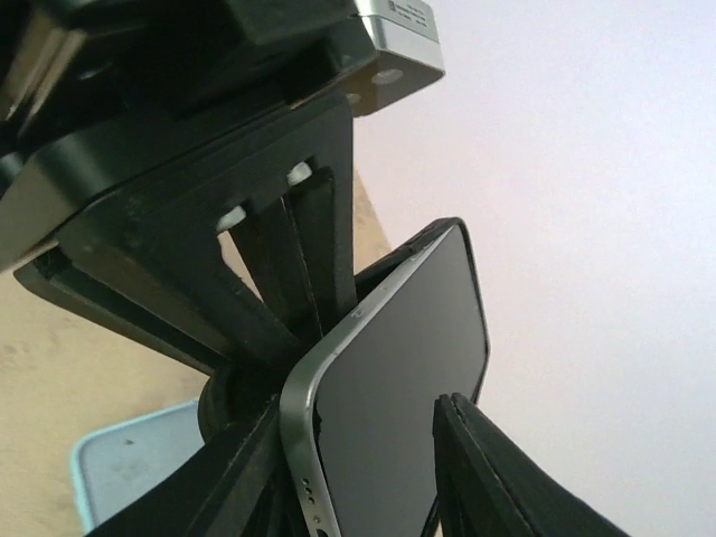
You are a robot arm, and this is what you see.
1. From the viewpoint of this shot, is pixel <182, 156> under 0.16 meters away? True or false?
True
2. If you stretched a string from pixel <318, 130> straight to pixel <370, 340>, how long would it be, in m? Just the number.
0.050
3. For my depth test, please say which of pixel <622, 128> and pixel <318, 130> is the farther object.
pixel <622, 128>
